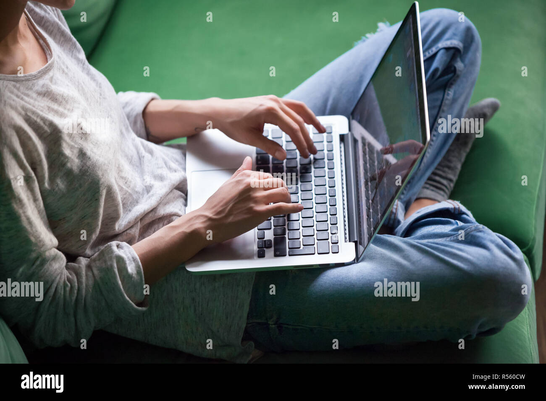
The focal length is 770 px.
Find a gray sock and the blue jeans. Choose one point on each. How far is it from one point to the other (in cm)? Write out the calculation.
Gray sock: pixel (456, 154), depth ≈ 128.0 cm
Blue jeans: pixel (416, 243), depth ≈ 106.4 cm
Offset in the image plane ≈ 17.3 cm
Depth offset = 128.0 - 106.4 = 21.6 cm
Straight-line distance = sqrt(offset in the image plane^2 + depth offset^2) = sqrt(17.3^2 + 21.6^2) = 27.7 cm
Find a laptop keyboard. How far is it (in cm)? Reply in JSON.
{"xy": [305, 192], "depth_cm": 111.4}
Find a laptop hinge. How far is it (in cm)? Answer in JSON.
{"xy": [350, 188], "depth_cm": 112.1}
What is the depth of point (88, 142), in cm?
98.5
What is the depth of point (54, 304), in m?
0.971
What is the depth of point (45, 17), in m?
1.061
